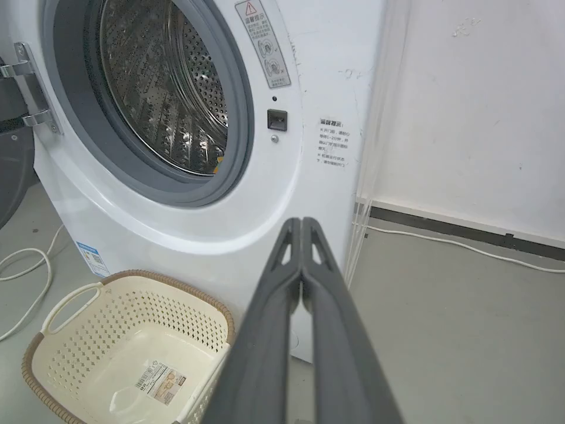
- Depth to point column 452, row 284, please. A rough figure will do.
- 70 centimeters.
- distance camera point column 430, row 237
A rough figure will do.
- 82 centimeters.
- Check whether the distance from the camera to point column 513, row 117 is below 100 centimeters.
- Yes.
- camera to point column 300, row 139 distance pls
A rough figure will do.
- 33 centimeters.
